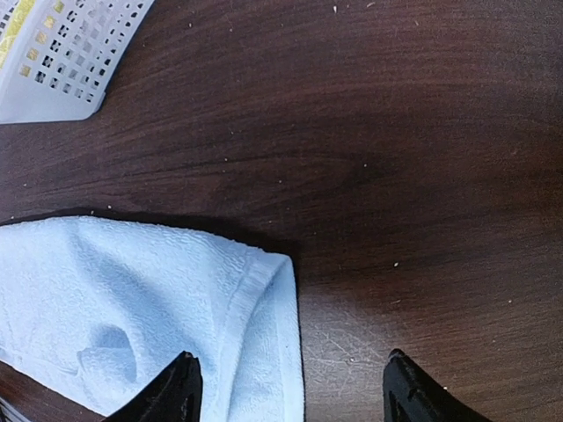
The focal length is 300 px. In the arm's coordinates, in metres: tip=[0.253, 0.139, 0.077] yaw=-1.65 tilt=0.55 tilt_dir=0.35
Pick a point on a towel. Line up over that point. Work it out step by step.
Towel: at (104, 298)
Going straight down, the gripper lands at: (320, 317)
Gap right in the image ≈ -0.149 m
Gap up in the image ≈ 0.001 m
Image right, in the arm's axes = (cos(yaw), sin(yaw)) = (cos(-1.65), sin(-1.65)) = (-0.079, -0.997)
Image up, in the arm's axes = (-sin(yaw), cos(yaw)) = (0.997, -0.079)
Move = gap right × image right + gap up × image up = -0.149 × (-0.079, -0.997) + 0.001 × (0.997, -0.079) = (0.013, 0.148) m
New position = tip + move = (0.253, 0.139) + (0.013, 0.148) = (0.266, 0.287) m
Length of the move = √(0.013² + 0.148²) = 0.149 m
Lined up before the move (within 0.02 m)? 0.149 ≥ 0.02, so no
